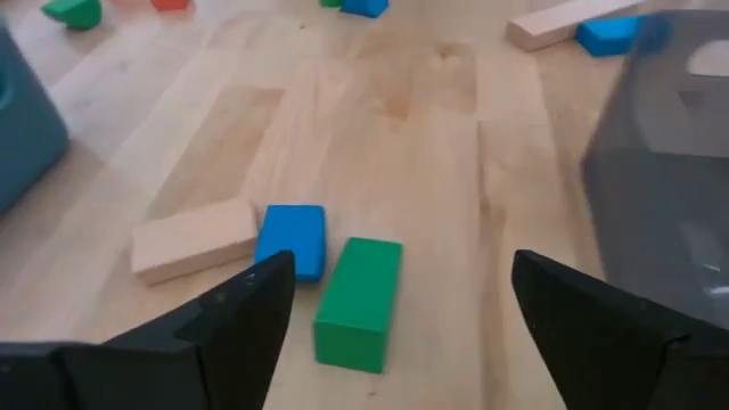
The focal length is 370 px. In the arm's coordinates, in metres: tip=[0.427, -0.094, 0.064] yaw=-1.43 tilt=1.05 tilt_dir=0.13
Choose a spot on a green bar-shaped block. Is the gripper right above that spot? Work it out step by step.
Green bar-shaped block: at (359, 302)
Where the gripper would land: (392, 334)
Offset right in the image ≈ -0.013 m
Offset up in the image ≈ 0.012 m
Image right, in the arm's axes = (cos(yaw), sin(yaw)) = (cos(-1.43), sin(-1.43)) = (0.140, -0.990)
Image up, in the arm's axes = (-sin(yaw), cos(yaw)) = (0.990, 0.140)
Move = offset right × image right + offset up × image up = -0.013 × (0.140, -0.990) + 0.012 × (0.990, 0.140) = (0.010, 0.015) m
Goal = tip + move = (0.427, -0.094) + (0.010, 0.015) = (0.437, -0.079) m
Distance to move = √(0.010² + 0.015²) = 0.018 m
Lined up (within 0.02 m)? 0.018 < 0.02, so yes
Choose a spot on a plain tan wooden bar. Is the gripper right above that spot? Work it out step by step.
Plain tan wooden bar: at (191, 240)
Where the gripper would land: (392, 334)
Offset right in the image ≈ -0.096 m
Offset up in the image ≈ 0.049 m
Image right, in the arm's axes = (cos(yaw), sin(yaw)) = (cos(-1.43), sin(-1.43)) = (0.140, -0.990)
Image up, in the arm's axes = (-sin(yaw), cos(yaw)) = (0.990, 0.140)
Move = offset right × image right + offset up × image up = -0.096 × (0.140, -0.990) + 0.049 × (0.990, 0.140) = (0.035, 0.102) m
Goal = tip + move = (0.427, -0.094) + (0.035, 0.102) = (0.462, 0.008) m
Distance to move = √(0.035² + 0.102²) = 0.108 m
Lined up (within 0.02 m)? 0.108 ≥ 0.02, so no
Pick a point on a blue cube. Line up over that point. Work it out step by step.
Blue cube: at (289, 238)
Where the gripper would land: (392, 334)
Offset right in the image ≈ -0.046 m
Offset up in the image ≈ 0.044 m
Image right, in the arm's axes = (cos(yaw), sin(yaw)) = (cos(-1.43), sin(-1.43)) = (0.140, -0.990)
Image up, in the arm's axes = (-sin(yaw), cos(yaw)) = (0.990, 0.140)
Move = offset right × image right + offset up × image up = -0.046 × (0.140, -0.990) + 0.044 × (0.990, 0.140) = (0.037, 0.052) m
Goal = tip + move = (0.427, -0.094) + (0.037, 0.052) = (0.464, -0.042) m
Distance to move = √(0.037² + 0.052²) = 0.064 m
Lined up before moving (within 0.02 m)? 0.064 ≥ 0.02, so no
